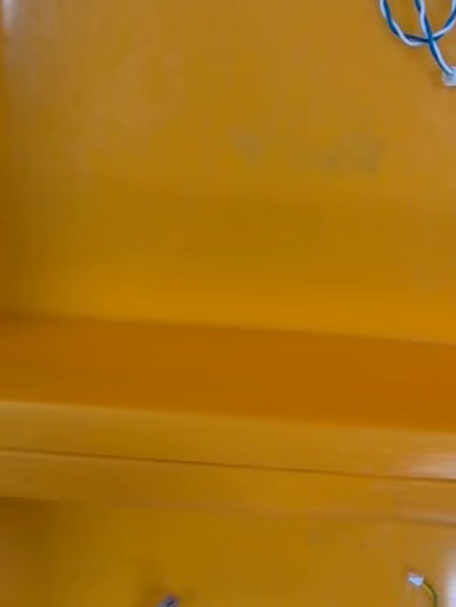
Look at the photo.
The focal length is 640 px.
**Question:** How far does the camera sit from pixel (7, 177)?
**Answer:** 0.228 m

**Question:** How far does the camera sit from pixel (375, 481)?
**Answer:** 0.173 m

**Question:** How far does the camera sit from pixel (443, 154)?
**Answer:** 0.212 m

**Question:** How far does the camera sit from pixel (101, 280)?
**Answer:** 0.234 m

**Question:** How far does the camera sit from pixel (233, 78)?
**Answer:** 0.212 m

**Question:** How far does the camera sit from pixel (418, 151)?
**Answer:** 0.213 m

